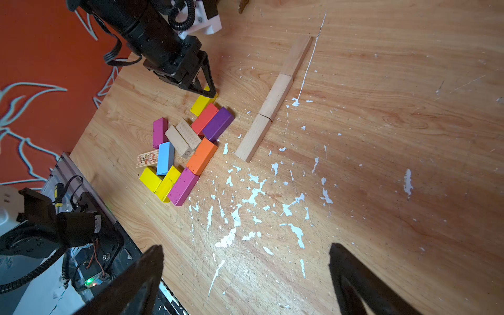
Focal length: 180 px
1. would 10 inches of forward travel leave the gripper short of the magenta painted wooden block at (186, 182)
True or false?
False.
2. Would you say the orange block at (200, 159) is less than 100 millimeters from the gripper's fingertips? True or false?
False.
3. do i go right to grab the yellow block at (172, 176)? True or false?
False.
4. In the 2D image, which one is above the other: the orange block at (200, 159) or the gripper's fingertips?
The orange block at (200, 159) appears above the gripper's fingertips in the 2D image.
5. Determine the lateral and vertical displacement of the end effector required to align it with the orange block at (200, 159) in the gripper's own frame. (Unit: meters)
The sideways and vertical offset from the gripper's axis to the orange block at (200, 159) is 0.085 meters to the left and 0.061 meters down.
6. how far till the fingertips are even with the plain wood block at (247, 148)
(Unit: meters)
Roughly 0.197 meters.
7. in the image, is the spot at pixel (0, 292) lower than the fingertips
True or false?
True.
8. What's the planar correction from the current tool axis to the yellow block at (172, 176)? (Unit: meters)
To center the yellow block at (172, 176) on the tool axis, the gripper moves 0.141 meters to the left and 0.095 meters down.
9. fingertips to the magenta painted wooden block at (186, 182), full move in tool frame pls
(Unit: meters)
Go 0.109 meters to the left, 0.094 meters down and 0.196 meters forward.
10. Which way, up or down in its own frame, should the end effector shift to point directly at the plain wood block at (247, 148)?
To aim directly at the plain wood block at (247, 148), the end effector must shift, in its own frame, down.
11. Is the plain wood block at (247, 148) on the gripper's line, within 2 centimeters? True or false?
False.
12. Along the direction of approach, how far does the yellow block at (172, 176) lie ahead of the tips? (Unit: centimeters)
21.4 centimeters more.
